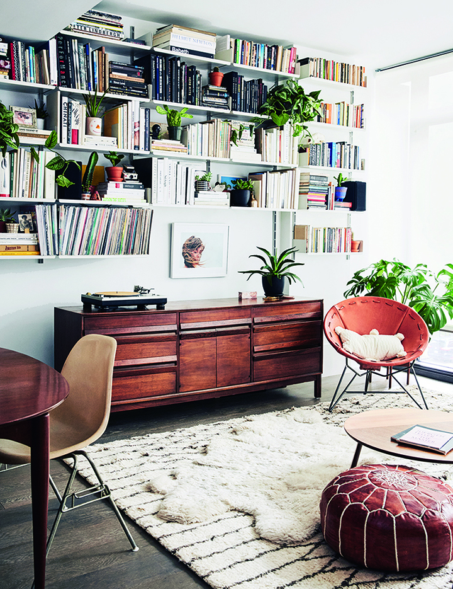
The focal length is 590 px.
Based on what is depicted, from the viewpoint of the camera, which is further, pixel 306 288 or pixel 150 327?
pixel 306 288

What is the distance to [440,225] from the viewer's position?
5.82 meters

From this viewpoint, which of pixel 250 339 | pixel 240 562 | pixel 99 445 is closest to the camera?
pixel 240 562

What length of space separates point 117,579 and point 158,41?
3668 millimetres

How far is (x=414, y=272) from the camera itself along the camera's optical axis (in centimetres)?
550

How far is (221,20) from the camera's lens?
4633mm

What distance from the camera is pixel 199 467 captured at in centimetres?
342

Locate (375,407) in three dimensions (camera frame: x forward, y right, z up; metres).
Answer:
(4.75, 1.20, -0.92)

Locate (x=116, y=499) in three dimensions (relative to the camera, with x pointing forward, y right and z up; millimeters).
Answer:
(3020, -568, -1055)

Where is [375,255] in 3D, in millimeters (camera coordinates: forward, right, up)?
(6133, 1562, 408)

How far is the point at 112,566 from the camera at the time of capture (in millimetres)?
2453

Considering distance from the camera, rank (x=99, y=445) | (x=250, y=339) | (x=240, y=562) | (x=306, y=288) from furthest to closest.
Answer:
(x=306, y=288) → (x=250, y=339) → (x=99, y=445) → (x=240, y=562)

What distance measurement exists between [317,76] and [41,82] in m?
2.48

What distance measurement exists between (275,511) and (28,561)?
3.77ft

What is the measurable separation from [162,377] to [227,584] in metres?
2.05

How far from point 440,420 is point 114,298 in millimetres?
2214

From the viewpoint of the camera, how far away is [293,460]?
3.54 meters

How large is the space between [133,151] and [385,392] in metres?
2.75

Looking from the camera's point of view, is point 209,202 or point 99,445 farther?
point 209,202

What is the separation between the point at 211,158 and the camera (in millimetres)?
4699

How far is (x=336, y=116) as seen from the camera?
17.9 ft

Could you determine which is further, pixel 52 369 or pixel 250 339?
pixel 250 339

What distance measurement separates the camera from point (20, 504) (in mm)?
2998
